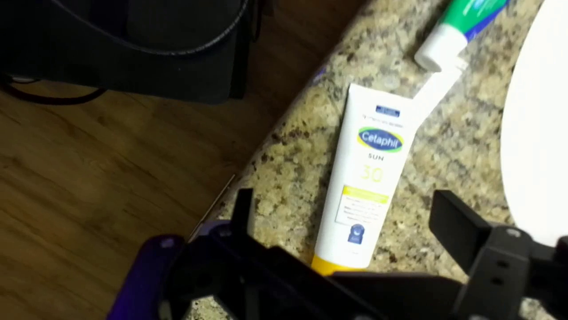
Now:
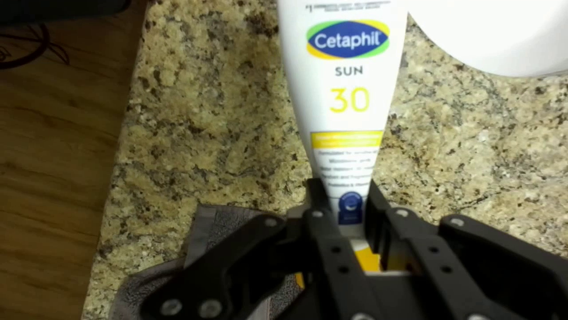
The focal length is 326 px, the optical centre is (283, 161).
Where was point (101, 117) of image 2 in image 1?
[124, 140]
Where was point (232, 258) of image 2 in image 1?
on the gripper
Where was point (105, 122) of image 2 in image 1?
[126, 146]
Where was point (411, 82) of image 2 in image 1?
hidden
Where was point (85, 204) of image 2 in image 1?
[76, 219]
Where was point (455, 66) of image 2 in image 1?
hidden
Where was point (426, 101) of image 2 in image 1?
hidden
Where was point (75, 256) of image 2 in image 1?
[45, 268]
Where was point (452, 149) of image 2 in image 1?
out of view
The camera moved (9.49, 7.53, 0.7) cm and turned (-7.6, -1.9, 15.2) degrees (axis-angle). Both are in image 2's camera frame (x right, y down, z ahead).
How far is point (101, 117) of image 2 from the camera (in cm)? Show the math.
Same point in image 1: (124, 140)
Lens distortion: small
Corrected for the turn = (124, 140) rotated by (7.6, 1.9, -15.2) degrees = (130, 138)
Disparity in x = 130 − 101 = 29 px
Pixels from centre = 130 − 283 = -153 px
Depth = (focal length × move right − pixels from centre × move ahead) ÷ disparity = (326 × 9.49 − (-153) × 0.7) ÷ 29 = (3093.74 − (-107.1)) ÷ 29 = 3200.84 ÷ 29 = 110.4 cm
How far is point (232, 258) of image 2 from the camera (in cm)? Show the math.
Same point in image 1: it moves with the camera, so can't triangulate
Depth by eye ≈ 9.9 cm
